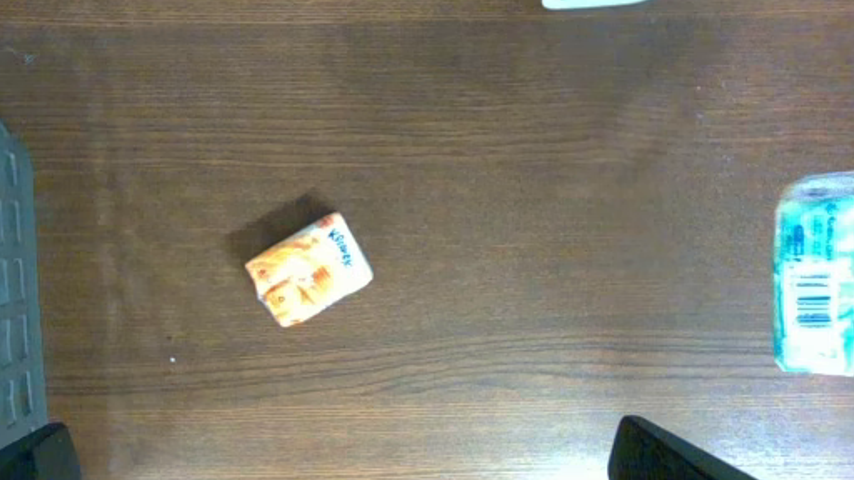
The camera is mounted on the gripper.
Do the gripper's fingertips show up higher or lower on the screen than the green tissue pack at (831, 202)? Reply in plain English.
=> The gripper's fingertips are lower in the picture.
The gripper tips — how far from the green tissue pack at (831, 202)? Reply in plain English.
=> Something like 22.5 cm.
